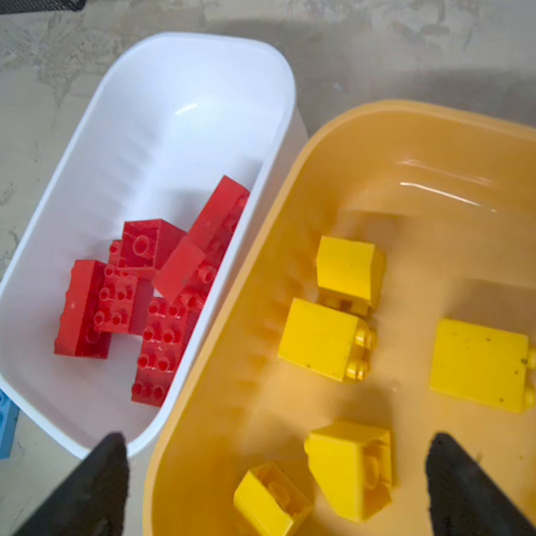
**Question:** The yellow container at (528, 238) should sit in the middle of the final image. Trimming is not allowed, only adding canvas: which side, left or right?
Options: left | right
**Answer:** right

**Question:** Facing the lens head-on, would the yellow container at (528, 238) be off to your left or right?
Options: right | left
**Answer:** left

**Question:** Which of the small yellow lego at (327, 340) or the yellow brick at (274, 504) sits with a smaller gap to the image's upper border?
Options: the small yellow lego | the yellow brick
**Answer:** the small yellow lego

